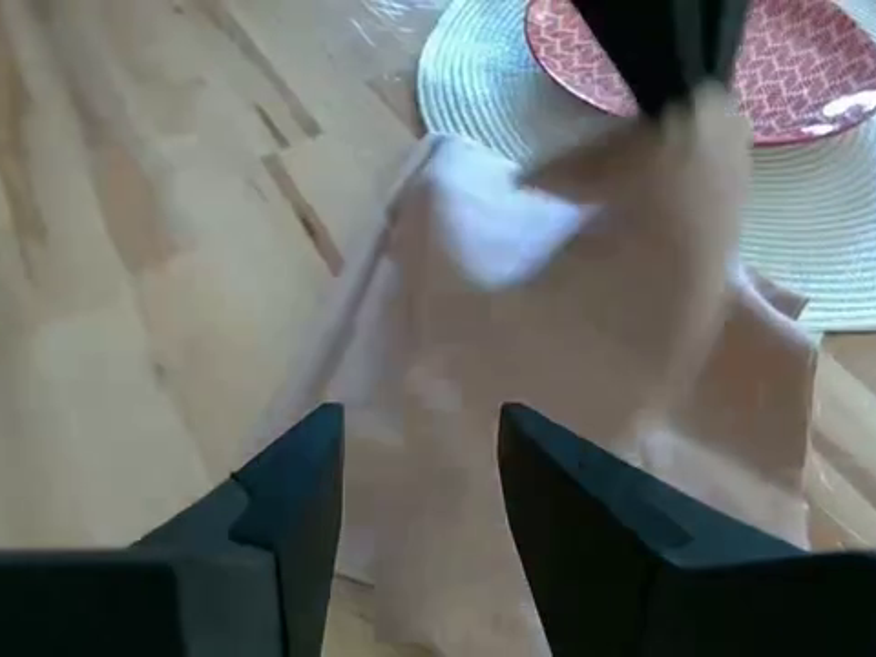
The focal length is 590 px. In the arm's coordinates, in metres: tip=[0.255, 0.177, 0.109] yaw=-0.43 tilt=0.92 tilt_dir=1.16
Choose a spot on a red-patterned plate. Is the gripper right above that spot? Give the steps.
Red-patterned plate: pixel (776, 64)
Where the gripper would land: (414, 566)
Error right in the image ~ 0.233 m
Error up in the image ~ 0.290 m
Image right, in the arm's axes = (cos(yaw), sin(yaw)) = (cos(-0.43), sin(-0.43)) = (0.909, -0.417)
Image up, in the arm's axes = (-sin(yaw), cos(yaw)) = (0.417, 0.909)
Move = error right * image right + error up * image up = 0.233 * (0.909, -0.417) + 0.290 * (0.417, 0.909) = (0.333, 0.166) m
Target = tip + move = (0.255, 0.177) + (0.333, 0.166) = (0.588, 0.343) m
Distance to move = sqrt(0.333**2 + 0.166**2) = 0.372 m
Lined up (within 0.02 m)? 0.372 >= 0.02, so no
